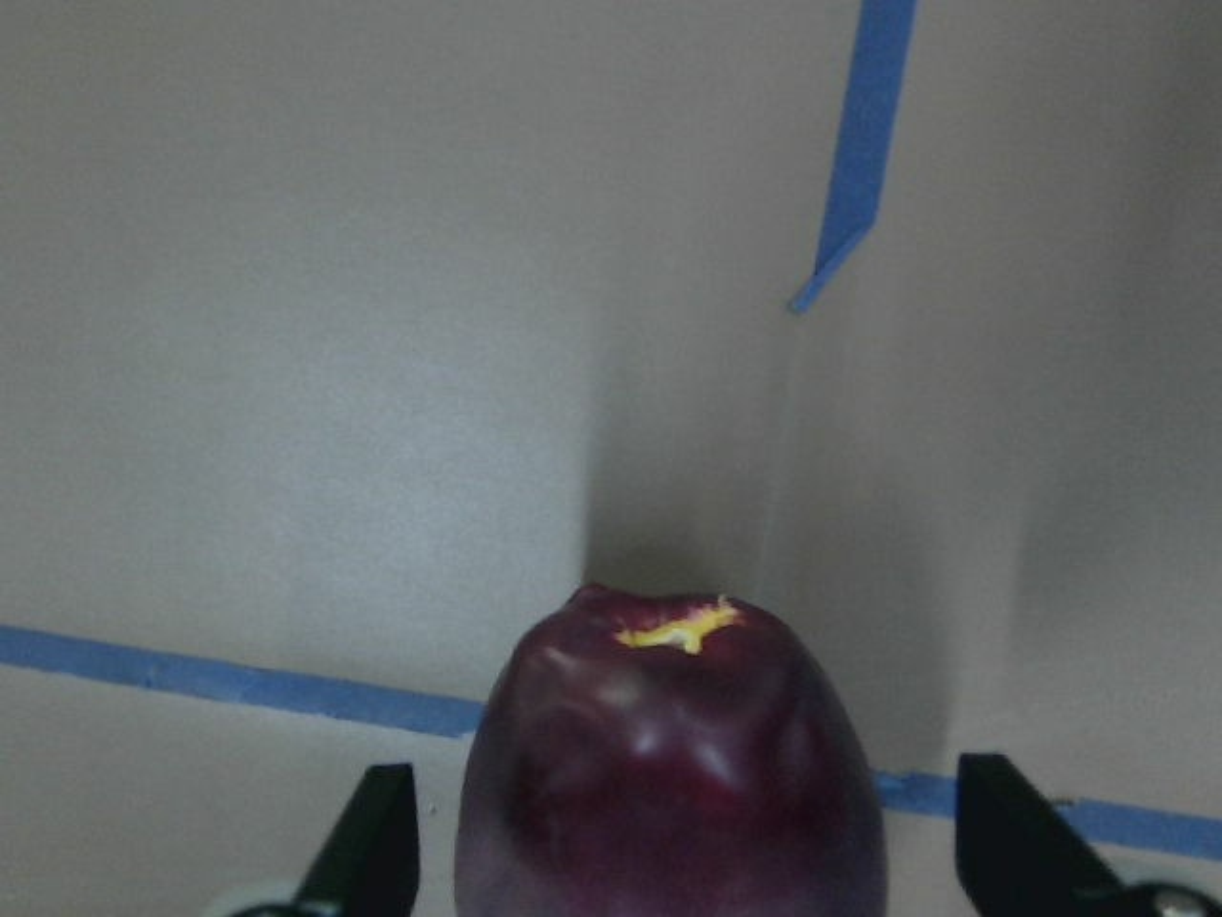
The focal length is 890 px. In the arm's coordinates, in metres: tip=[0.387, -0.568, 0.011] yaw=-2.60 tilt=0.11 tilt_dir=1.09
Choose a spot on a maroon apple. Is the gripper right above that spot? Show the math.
Maroon apple: pixel (669, 763)
Spot straight below the gripper: (680, 778)
Offset right in the image: about -0.001 m
Offset up in the image: about 0.012 m
Image right, in the arm's axes = (cos(yaw), sin(yaw)) = (cos(-2.60), sin(-2.60)) = (-0.857, -0.516)
Image up, in the arm's axes = (-sin(yaw), cos(yaw)) = (0.516, -0.857)
Move = offset right * image right + offset up * image up = -0.001 * (-0.857, -0.516) + 0.012 * (0.516, -0.857) = (0.007, -0.010) m
Target = tip + move = (0.387, -0.568) + (0.007, -0.010) = (0.394, -0.578) m
Length of the move = sqrt(0.007^2 + (-0.010)^2) = 0.012 m
Lined up (within 0.02 m)? 0.012 < 0.02, so yes
